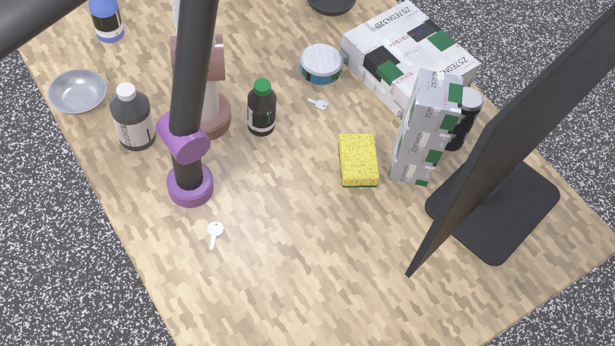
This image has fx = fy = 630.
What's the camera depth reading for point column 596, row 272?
2.00 m.
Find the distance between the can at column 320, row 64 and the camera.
1.24 m.
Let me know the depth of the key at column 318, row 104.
1.23 m.
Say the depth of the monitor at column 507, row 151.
0.79 m.
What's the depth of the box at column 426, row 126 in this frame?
1.01 m.
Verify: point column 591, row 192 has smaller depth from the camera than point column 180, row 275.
No.
